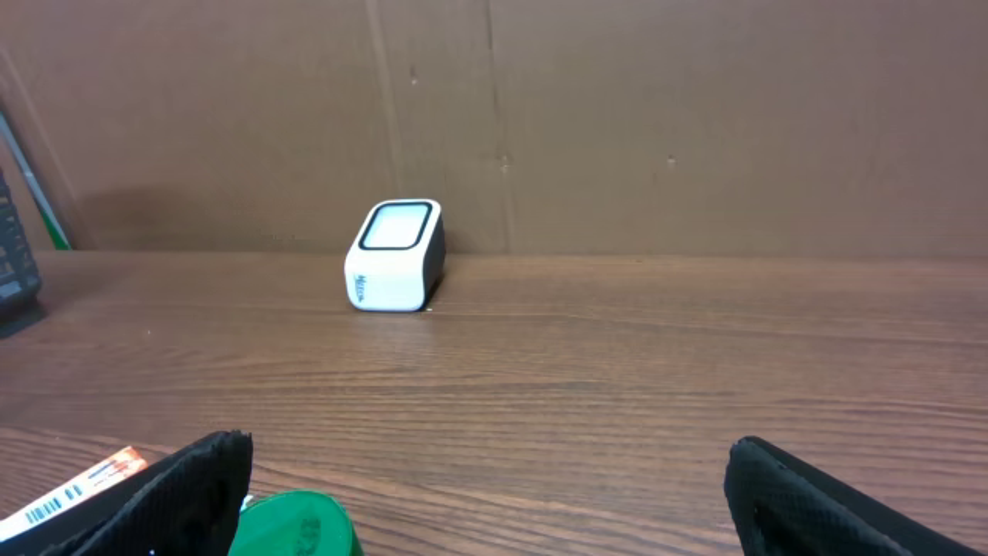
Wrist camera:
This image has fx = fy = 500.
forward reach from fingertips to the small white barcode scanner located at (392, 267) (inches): 15.7
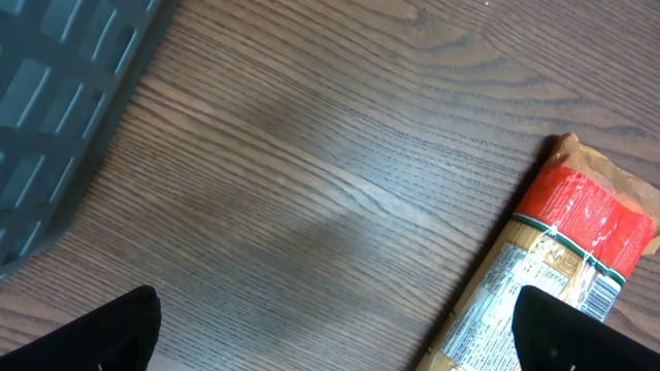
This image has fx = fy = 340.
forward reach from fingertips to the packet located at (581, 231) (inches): 4.0
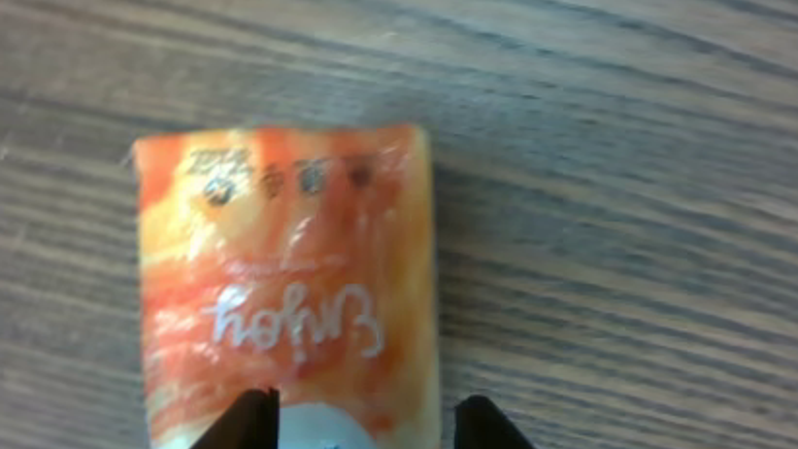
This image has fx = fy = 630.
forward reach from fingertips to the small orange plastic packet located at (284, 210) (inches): 0.8
